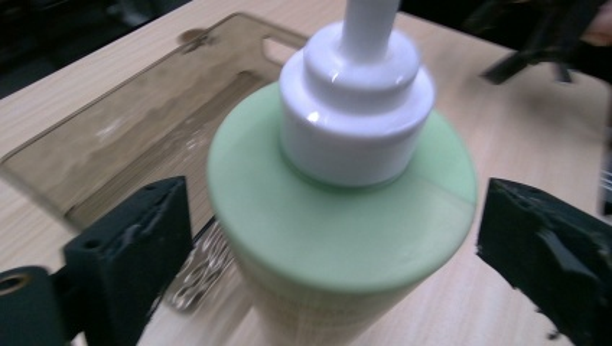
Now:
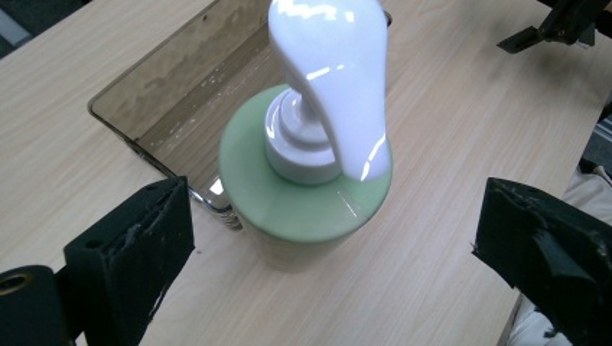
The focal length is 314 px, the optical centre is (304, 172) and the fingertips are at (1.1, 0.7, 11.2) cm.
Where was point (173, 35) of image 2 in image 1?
[121, 85]
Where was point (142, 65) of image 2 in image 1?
[79, 118]
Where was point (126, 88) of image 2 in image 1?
[58, 144]
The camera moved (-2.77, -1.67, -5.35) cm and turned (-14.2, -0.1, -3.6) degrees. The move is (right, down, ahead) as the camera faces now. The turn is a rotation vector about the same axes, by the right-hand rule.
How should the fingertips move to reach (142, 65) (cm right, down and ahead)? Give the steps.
Same point in image 1: (79, 118)
Lens distortion: small
Corrected for the turn = (79, 118) rotated by (14.2, 0.1, 3.6) degrees = (68, 17)
Shift in x = 68 - 142 = -74 px
Pixels from centre = 68 - 304 = -236 px
Depth = (focal length * move right - pixels from centre * move ahead) / shift = (314 * (-2.77) - (-236) * (-5.35)) / (-74) = (-869.78 - 1262.6) / (-74) = -2132.38 / (-74) = 28.8 cm
Right of the camera ~ -15.1 cm
Down from the camera ~ -9.9 cm
Offset = (right, down, depth) - fingertips = (-15.1, -9.9, 28.8) - (1.1, 0.7, 11.2) = (-16.2, -10.6, 17.6) cm
If I closed now, would that point be between the fingertips? no
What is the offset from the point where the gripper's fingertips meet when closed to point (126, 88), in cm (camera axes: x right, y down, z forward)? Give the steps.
Same point in image 1: (58, 144)
Lens distortion: small
Corrected for the turn = (58, 144) rotated by (14.2, 0.1, 3.6) degrees = (49, 45)
Shift in x = 49 - 126 = -77 px
Pixels from centre = 49 - 304 = -255 px
Depth = (focal length * move right - pixels from centre * move ahead) / shift = (314 * (-2.77) - (-255) * (-5.35)) / (-77) = (-869.78 - 1364.25) / (-77) = -2234.03 / (-77) = 29.0 cm
Right of the camera ~ -16.6 cm
Down from the camera ~ -7.8 cm
Offset = (right, down, depth) - fingertips = (-16.6, -7.8, 29.0) - (1.1, 0.7, 11.2) = (-17.7, -8.5, 17.8) cm
If I closed now, would that point be between the fingertips? no
